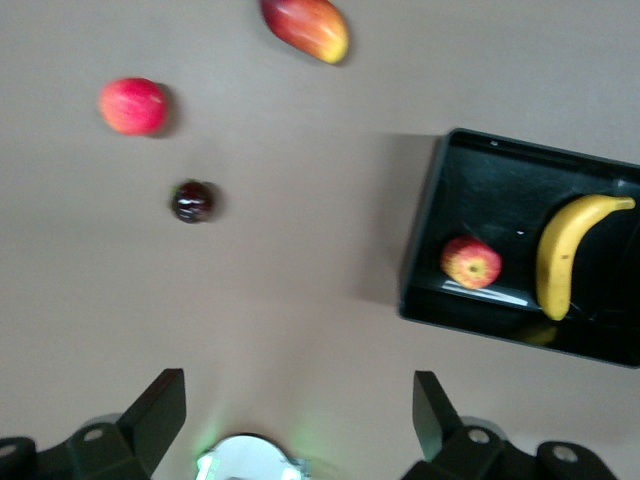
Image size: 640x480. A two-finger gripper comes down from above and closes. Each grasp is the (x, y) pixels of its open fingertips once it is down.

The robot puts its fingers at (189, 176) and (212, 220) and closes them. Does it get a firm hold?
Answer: Yes

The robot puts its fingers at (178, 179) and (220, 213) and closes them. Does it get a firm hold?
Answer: Yes

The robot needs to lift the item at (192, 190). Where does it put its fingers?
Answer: [[183, 176], [209, 224]]

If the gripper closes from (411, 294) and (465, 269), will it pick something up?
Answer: No

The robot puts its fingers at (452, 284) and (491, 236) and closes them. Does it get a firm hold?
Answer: Yes

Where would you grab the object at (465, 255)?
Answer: [[441, 278], [495, 240]]

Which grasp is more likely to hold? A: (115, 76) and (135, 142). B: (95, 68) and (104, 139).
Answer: A

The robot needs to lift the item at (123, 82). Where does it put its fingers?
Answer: [[134, 70], [139, 142]]

